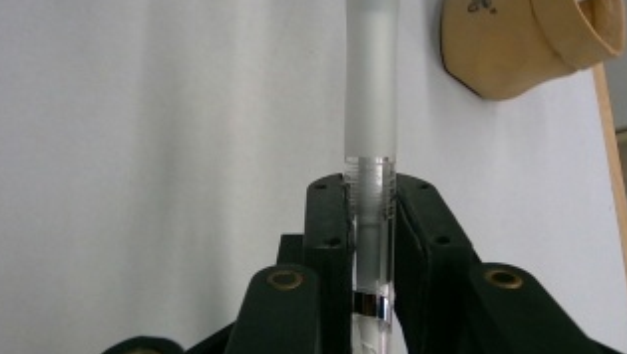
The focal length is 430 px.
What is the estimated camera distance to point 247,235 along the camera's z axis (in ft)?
0.530

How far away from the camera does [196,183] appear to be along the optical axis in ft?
0.505

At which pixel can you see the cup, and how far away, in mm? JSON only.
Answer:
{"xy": [532, 28], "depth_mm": 213}

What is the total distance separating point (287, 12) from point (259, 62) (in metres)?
0.032

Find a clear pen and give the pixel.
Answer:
(371, 72)

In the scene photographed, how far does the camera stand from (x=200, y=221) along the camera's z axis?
0.499 feet

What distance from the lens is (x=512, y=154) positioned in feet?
0.934

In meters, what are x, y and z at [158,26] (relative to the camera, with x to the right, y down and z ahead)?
(-0.056, -0.054, 0.158)

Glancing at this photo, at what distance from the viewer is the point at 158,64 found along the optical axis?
0.155 metres

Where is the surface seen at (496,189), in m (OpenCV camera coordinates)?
(0.114, 0.008, 0.265)

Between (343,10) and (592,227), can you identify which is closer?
(343,10)

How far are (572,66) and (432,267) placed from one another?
20.3cm

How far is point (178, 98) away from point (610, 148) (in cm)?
46.1

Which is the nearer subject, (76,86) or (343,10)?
(76,86)

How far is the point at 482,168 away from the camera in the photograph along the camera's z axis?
0.261 meters

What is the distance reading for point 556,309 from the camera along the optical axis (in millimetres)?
60

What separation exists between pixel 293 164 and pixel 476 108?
148mm

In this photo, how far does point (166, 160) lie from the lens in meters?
0.150

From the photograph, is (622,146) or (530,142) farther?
(622,146)
